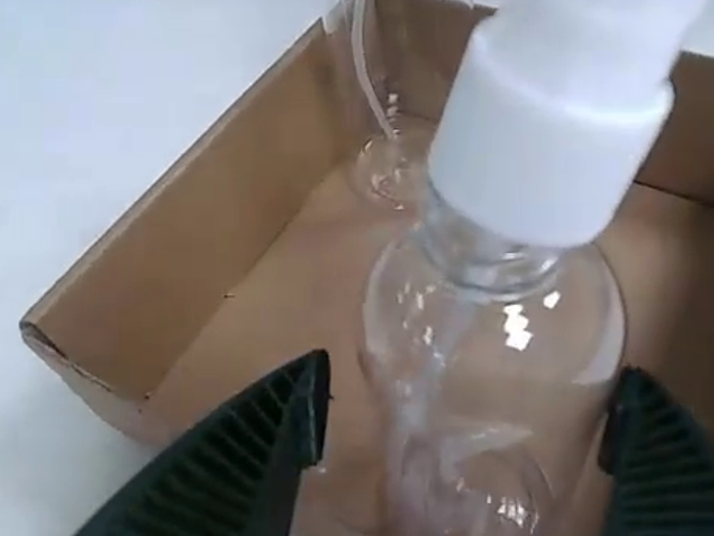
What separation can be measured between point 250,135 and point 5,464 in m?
0.115

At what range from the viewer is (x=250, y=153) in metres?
0.209

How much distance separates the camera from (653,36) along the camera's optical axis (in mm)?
69

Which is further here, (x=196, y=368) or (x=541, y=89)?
(x=196, y=368)

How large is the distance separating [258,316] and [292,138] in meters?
0.057

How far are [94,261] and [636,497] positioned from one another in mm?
132

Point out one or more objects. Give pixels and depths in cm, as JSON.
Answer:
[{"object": "box", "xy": [105, 319], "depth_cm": 18.0}]

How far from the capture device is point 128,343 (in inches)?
7.49

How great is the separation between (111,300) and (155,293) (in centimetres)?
1.5

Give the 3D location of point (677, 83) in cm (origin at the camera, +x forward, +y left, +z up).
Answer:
(20.2, -9.2, 5.3)

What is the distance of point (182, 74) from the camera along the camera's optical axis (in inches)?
12.07

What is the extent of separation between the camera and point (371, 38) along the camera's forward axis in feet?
0.632

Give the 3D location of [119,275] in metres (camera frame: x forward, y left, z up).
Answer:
(0.180, 0.059, -0.002)

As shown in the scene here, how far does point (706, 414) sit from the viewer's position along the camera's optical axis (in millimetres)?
181

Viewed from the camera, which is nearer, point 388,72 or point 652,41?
point 652,41

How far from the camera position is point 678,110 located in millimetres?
207

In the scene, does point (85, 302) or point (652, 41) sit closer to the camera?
point (652, 41)

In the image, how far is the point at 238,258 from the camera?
222 mm
